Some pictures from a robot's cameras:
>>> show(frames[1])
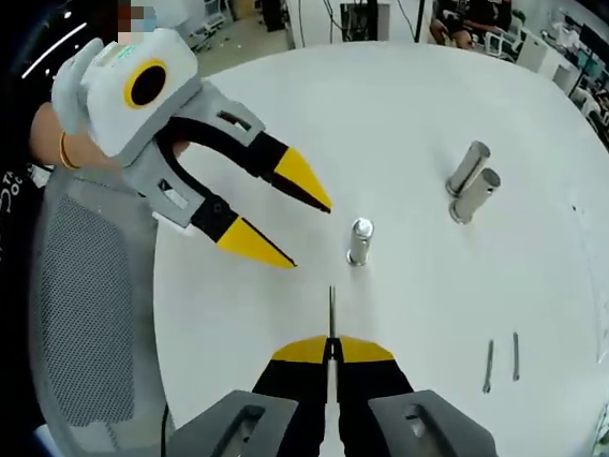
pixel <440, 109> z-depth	24.9 cm
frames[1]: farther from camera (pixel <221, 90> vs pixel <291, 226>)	pixel <221, 90>
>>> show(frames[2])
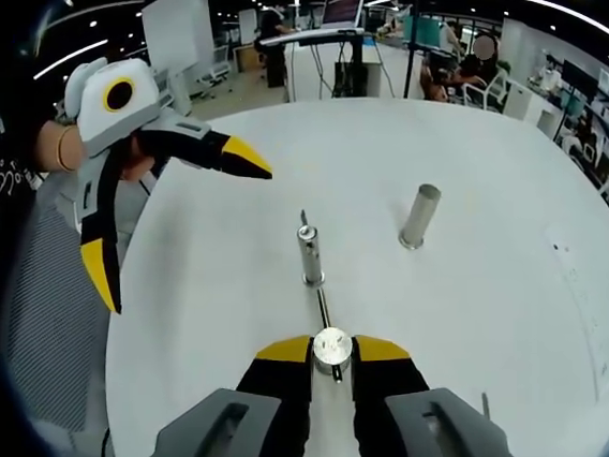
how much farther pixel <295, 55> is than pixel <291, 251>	127.1 cm
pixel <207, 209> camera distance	26.5 cm
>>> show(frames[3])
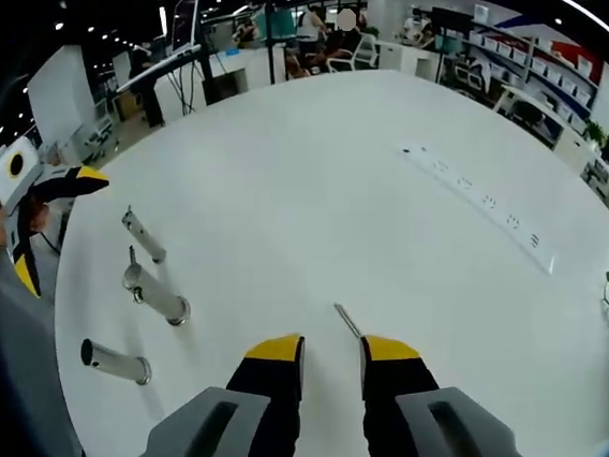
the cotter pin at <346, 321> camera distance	15.3 cm
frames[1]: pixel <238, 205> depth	23.1 cm
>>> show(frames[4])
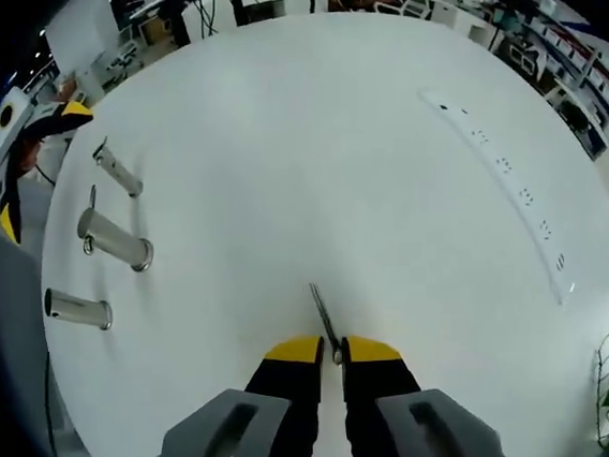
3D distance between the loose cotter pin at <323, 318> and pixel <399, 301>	4.7 cm
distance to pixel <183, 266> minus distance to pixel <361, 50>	-12.2 cm
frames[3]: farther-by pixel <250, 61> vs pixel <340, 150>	127.2 cm
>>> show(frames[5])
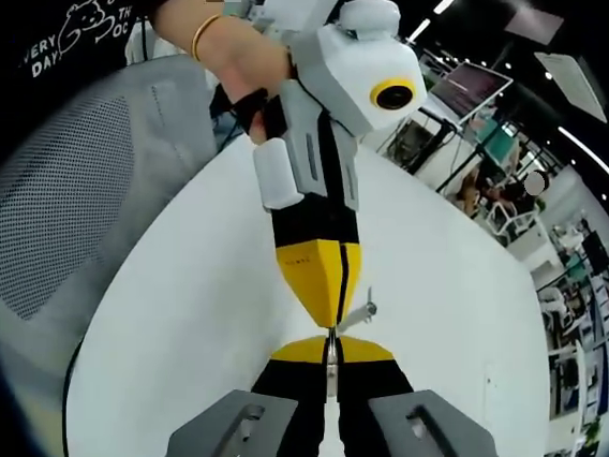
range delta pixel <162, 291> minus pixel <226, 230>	-7.0 cm
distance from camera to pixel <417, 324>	27.1 cm
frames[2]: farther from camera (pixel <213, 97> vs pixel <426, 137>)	pixel <213, 97>
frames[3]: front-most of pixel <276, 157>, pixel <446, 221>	pixel <446, 221>
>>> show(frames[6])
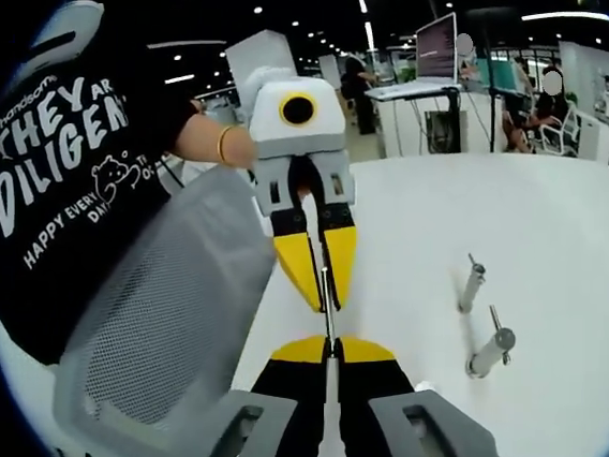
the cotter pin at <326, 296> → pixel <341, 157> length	11.5 cm
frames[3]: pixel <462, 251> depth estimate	18.1 cm
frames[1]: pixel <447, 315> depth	15.4 cm
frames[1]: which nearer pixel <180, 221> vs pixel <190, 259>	pixel <180, 221>
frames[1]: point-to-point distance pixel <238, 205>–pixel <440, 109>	29.7 cm
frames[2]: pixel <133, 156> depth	16.3 cm
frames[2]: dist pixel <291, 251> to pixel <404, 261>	10.7 cm
